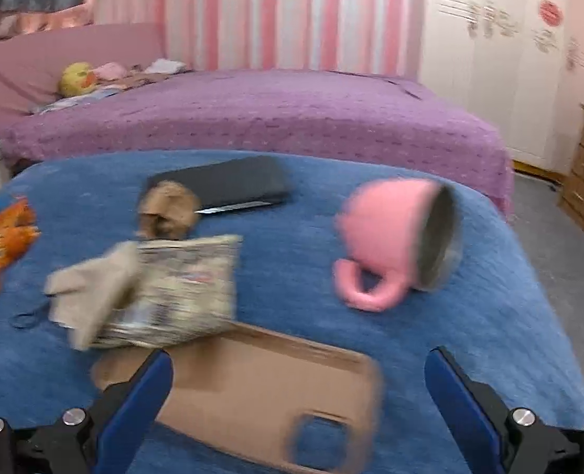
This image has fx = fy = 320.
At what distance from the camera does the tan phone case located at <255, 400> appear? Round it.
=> 15 centimeters
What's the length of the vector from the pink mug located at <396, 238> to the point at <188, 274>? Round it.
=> 14 centimeters
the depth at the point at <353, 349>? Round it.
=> 18 centimeters
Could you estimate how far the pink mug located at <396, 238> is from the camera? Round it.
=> 19 centimeters
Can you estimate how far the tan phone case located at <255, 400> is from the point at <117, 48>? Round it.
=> 274 centimeters
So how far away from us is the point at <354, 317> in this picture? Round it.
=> 20 centimeters
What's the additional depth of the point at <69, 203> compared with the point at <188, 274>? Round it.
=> 11 centimeters
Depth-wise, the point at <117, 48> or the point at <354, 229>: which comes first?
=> the point at <354, 229>
